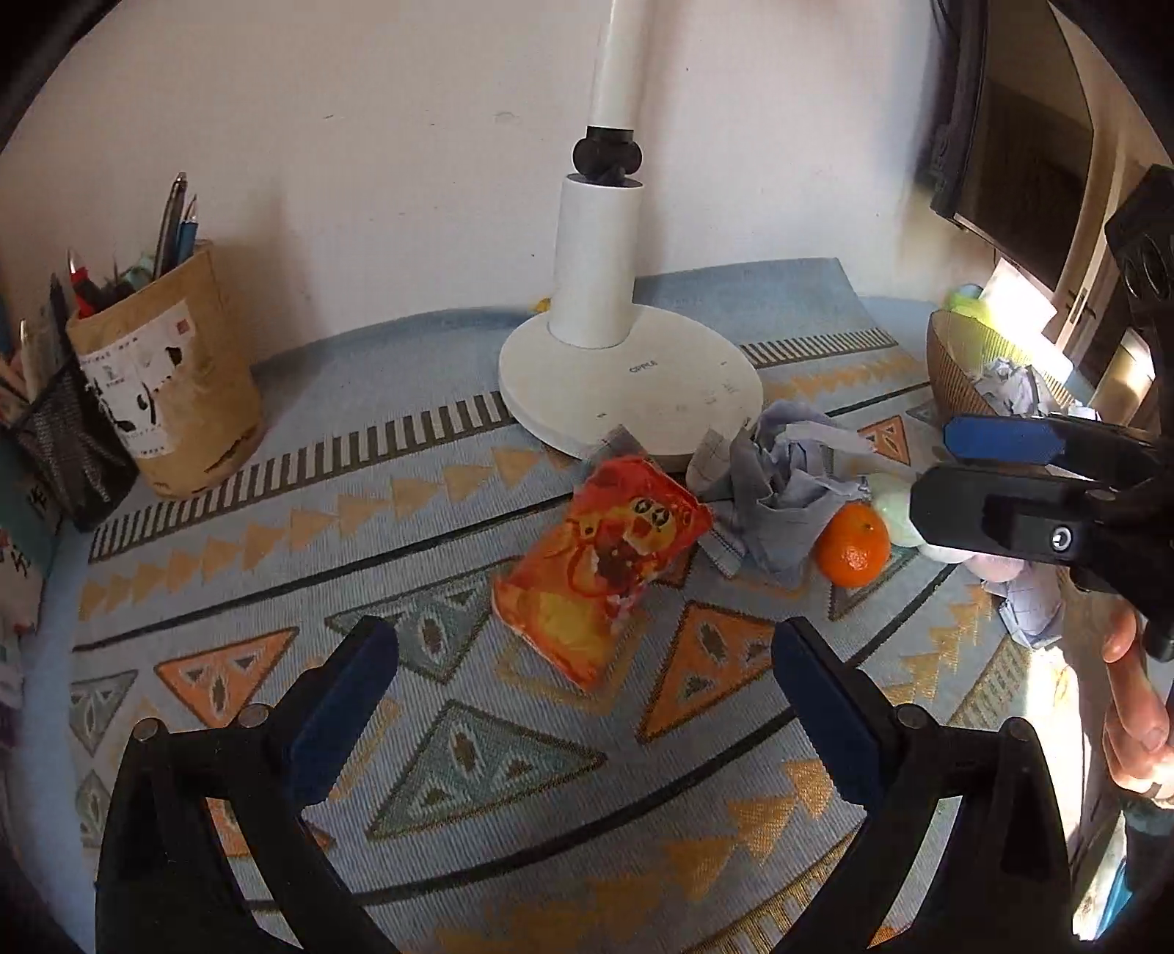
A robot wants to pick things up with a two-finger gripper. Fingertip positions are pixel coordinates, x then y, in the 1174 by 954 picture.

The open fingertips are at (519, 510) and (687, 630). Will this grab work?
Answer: Yes

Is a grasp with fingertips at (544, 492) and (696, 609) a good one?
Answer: Yes

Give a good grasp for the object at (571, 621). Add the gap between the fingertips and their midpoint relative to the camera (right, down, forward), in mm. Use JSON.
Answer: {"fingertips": [[533, 523], [665, 620]], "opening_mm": 65, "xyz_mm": [5, 30, 169]}

